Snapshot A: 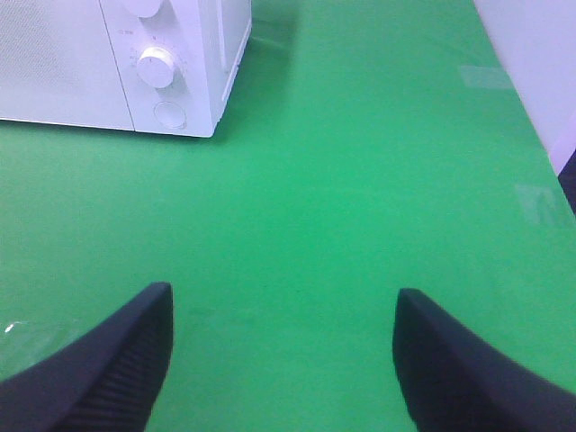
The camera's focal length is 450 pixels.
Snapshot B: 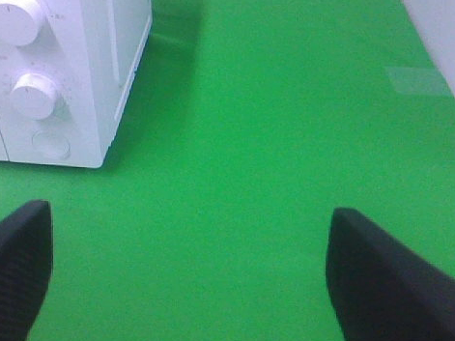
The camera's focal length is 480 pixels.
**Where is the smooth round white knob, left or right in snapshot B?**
left

